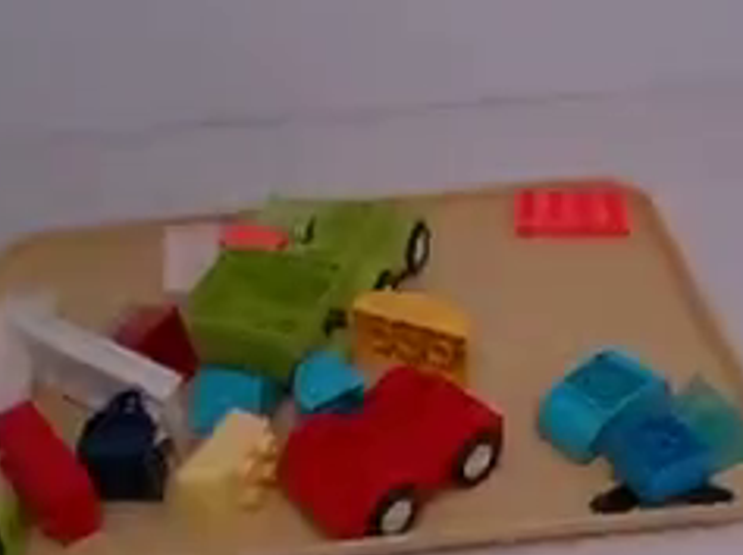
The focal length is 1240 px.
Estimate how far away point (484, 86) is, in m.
0.836
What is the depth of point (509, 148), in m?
0.789
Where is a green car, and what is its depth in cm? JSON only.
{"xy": [352, 243], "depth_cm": 65.7}
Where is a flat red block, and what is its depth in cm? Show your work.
Pixel: (572, 208)
Opposite edges: (515, 211), (628, 211)
Span in pixels = 628 − 515 = 113 px
Real span ≈ 6.4 cm
Distance from the camera = focal length × real span / span in pixels = 1240 × 6.4 / 113 = 70.2 cm
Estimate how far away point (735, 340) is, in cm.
61.9
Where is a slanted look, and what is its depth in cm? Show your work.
Pixel: (412, 330)
Opposite edges: (349, 317), (468, 343)
Span in pixels = √((468 − 349)² + (343 − 317)²) = 122 px
Real span ≈ 6.1 cm
Distance from the camera = focal length × real span / span in pixels = 1240 × 6.1 / 122 = 62.0 cm
